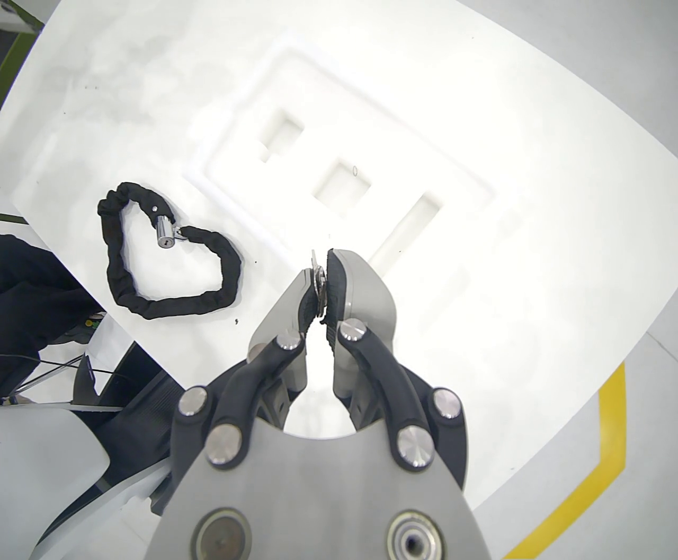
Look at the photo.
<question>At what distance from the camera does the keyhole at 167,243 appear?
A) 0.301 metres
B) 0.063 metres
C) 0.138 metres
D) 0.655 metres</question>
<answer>A)</answer>
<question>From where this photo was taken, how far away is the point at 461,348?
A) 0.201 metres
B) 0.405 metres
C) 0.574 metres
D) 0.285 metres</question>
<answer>D)</answer>
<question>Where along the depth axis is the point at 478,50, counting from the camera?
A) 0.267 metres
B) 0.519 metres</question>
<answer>A)</answer>
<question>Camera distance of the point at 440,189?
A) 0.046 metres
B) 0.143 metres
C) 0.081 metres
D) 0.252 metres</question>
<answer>D)</answer>
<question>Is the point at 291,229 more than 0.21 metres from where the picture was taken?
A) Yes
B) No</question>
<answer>A)</answer>
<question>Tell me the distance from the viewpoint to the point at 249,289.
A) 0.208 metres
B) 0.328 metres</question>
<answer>B)</answer>
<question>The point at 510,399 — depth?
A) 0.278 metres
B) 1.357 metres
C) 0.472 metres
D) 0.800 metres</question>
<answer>A)</answer>
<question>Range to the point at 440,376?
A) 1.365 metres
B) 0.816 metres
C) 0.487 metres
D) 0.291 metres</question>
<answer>D)</answer>
